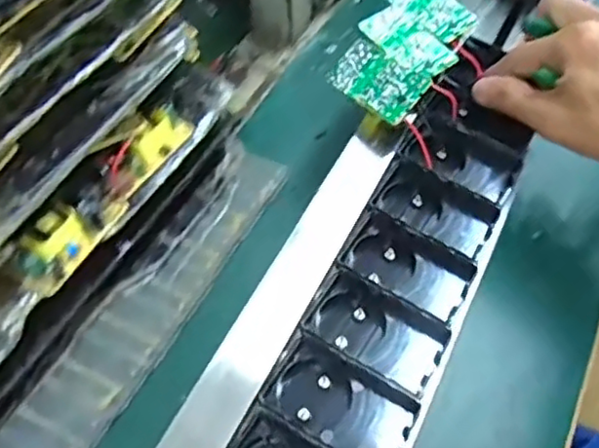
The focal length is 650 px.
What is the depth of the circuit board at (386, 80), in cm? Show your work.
Opposite edges: (341, 56), (416, 104)
Real span: about 5.7 cm
Span in pixels = sqrt((416 - 341)^2 + (104 - 56)^2) = 89 px
Depth = focal length * real span / span in pixels = 650 * 5.7 / 89 = 41.6 cm
